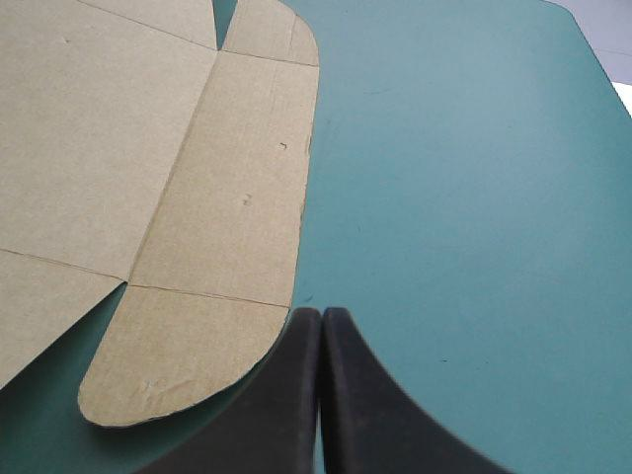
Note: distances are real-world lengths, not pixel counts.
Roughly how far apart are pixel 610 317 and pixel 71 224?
1.173ft

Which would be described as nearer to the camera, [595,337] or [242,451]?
[242,451]

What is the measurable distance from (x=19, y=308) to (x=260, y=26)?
1.208 ft

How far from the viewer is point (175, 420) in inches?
9.73

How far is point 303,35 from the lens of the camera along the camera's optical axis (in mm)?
518

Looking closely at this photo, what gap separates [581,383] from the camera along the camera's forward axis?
11.61 inches

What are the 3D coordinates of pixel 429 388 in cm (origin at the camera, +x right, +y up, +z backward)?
(6.5, -9.9, -27.8)

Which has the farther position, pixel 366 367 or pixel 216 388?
pixel 216 388

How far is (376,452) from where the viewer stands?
64mm

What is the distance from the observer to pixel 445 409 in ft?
0.890

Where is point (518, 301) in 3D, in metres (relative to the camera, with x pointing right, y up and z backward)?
(0.137, -0.059, -0.329)

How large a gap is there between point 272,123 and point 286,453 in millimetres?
367

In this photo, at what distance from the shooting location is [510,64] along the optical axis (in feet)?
1.793

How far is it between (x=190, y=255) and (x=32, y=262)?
88mm

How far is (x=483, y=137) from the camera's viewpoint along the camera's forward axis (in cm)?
44.7

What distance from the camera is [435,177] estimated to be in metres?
0.401

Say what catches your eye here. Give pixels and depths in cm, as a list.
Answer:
- box (189, 355): 26.7 cm

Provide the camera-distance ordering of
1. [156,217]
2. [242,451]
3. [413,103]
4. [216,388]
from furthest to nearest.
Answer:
[413,103] > [156,217] > [216,388] > [242,451]
